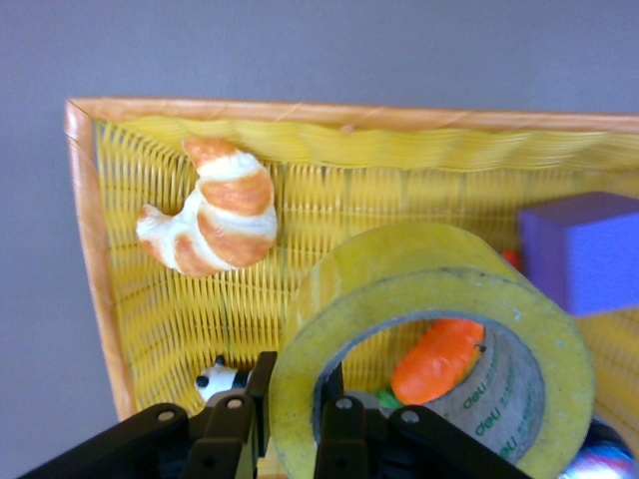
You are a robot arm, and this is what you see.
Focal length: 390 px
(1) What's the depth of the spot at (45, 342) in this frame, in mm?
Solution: Relative to the camera, the spot at (45, 342) sits at a depth of 335 mm.
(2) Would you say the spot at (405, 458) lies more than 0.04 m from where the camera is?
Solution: Yep
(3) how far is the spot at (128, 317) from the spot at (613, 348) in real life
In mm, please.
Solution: The 3D distance between the spot at (613, 348) and the spot at (128, 317) comes to 363 mm.
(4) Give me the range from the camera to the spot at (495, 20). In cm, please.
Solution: Seen from the camera, the spot at (495, 20) lies at a depth of 25.8 cm.
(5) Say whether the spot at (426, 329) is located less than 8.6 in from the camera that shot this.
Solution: Nope
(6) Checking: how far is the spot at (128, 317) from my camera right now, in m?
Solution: The camera sees the spot at (128, 317) at a depth of 0.271 m.
